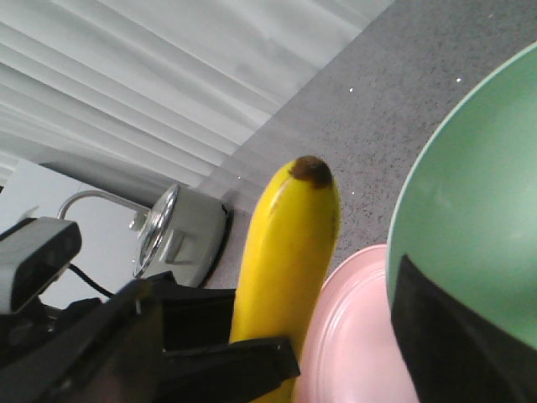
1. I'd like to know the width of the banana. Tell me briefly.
36 mm wide.
